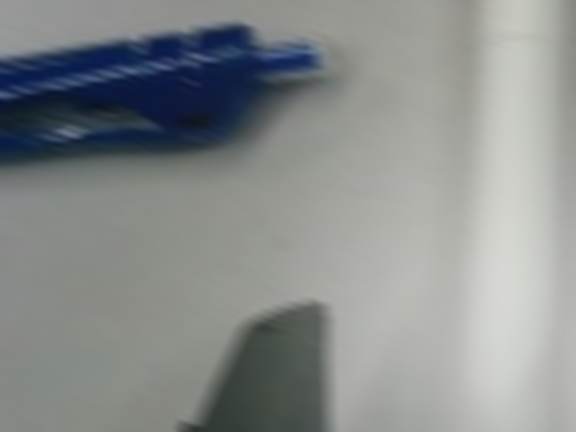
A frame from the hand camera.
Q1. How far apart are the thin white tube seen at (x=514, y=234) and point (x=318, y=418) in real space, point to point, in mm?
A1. 50 mm

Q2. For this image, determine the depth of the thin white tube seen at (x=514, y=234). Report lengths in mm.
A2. 124 mm

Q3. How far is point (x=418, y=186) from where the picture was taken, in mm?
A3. 134 mm

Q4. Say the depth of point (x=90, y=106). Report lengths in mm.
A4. 138 mm

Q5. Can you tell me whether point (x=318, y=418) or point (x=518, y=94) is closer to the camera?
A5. point (x=318, y=418)

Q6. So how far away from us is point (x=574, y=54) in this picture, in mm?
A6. 134 mm

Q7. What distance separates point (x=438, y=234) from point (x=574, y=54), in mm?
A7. 36 mm

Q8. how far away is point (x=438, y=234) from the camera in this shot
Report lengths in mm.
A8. 131 mm

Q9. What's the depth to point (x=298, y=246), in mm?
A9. 136 mm

